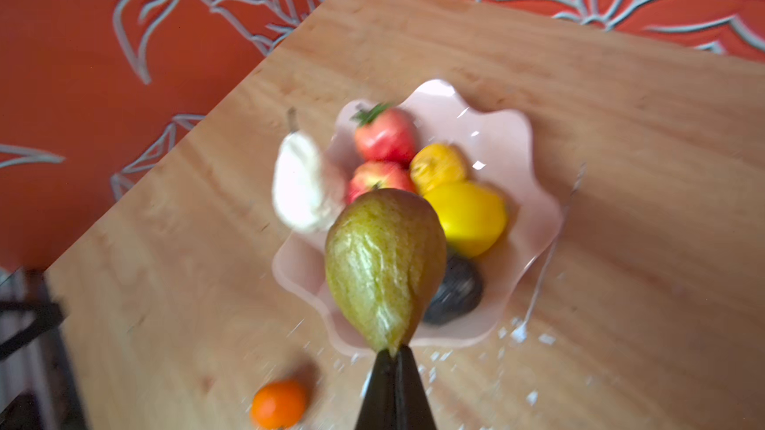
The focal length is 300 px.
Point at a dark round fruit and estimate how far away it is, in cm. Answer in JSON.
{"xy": [458, 297], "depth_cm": 19.0}
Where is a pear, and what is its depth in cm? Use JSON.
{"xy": [384, 245], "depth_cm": 9.5}
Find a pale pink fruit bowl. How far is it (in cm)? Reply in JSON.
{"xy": [490, 137], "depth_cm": 29.8}
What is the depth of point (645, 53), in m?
0.349
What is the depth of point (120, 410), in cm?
31.8
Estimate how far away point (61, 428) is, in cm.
32.9
